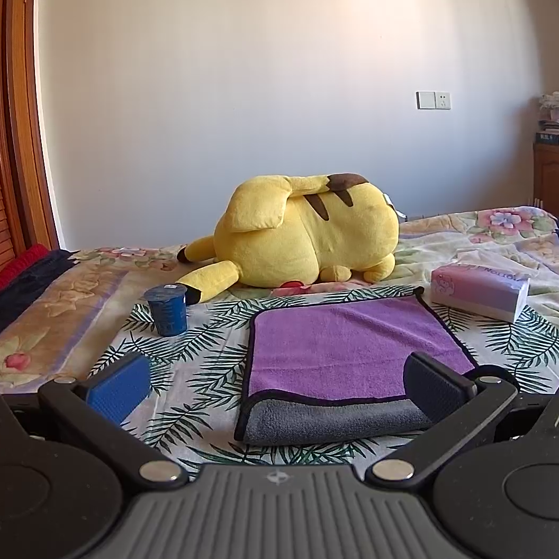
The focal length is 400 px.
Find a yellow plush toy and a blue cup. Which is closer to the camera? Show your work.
Yellow plush toy: at (308, 236), depth ≈ 78.6 cm
Blue cup: at (168, 309), depth ≈ 57.3 cm
Compare the depths: 57.3 < 78.6
Answer: blue cup
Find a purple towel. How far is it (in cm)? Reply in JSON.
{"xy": [350, 348], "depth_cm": 51.1}
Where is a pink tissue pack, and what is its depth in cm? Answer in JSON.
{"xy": [480, 292], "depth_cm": 55.2}
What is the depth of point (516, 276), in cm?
53.8
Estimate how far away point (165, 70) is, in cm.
160.0
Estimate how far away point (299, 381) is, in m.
0.449
